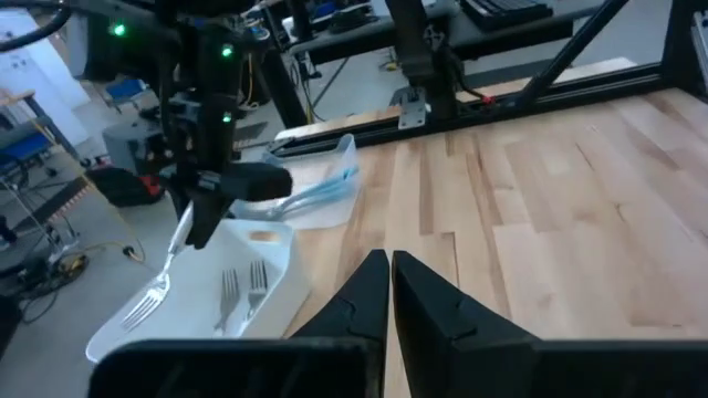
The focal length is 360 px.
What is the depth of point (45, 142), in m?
3.665
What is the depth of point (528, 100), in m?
0.600
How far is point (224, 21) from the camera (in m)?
0.316
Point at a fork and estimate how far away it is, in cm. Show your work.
Position in the image: (158, 289)
Edge pixels: (131, 330), (193, 221)
Size in the image = √((193 − 131)² + (330 − 221)²) = 125 px
Real size ≈ 12.9 cm
Depth = focal length × real size / size in the image = 360 × 12.9 / 125 = 37.2 cm
